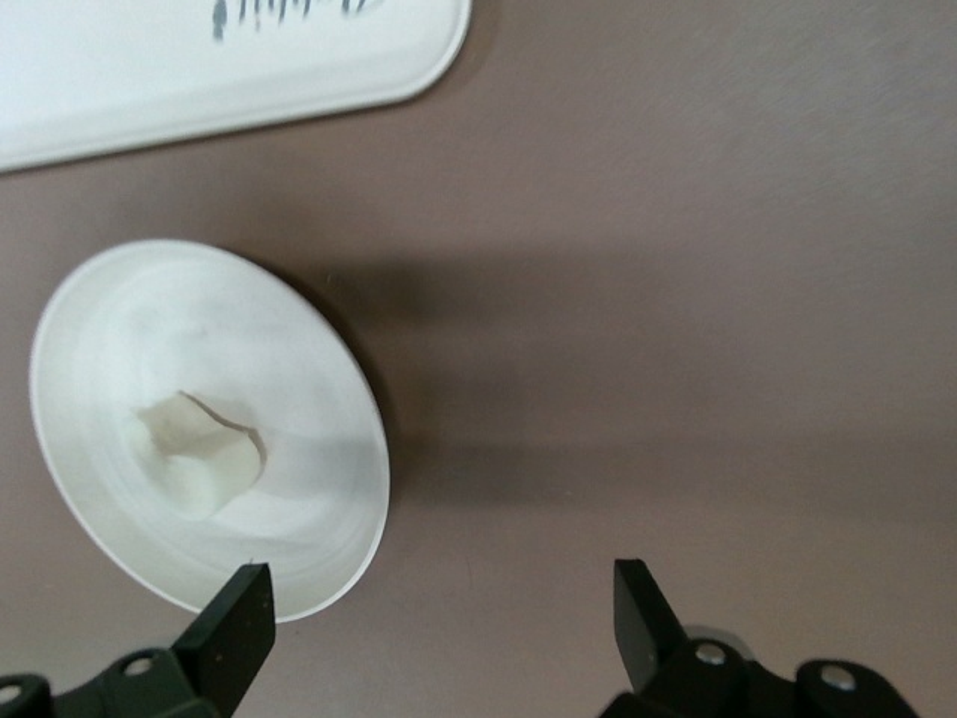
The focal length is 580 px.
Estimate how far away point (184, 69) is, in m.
0.25
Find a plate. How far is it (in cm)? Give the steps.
Position in the image: (299, 376)
Edges: (79, 268), (342, 596)
Size in the image = sqrt((342 - 79)^2 + (596 - 268)^2) = 420 px
Actual size ≈ 19.6 cm
Depth = focal length * actual size / size in the image = 580 * 19.6 / 420 = 27.1 cm
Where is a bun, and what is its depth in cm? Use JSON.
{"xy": [196, 449], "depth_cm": 28.9}
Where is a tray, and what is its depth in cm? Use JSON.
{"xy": [180, 75], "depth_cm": 24.9}
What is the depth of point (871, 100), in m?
0.19
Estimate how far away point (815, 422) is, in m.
0.23
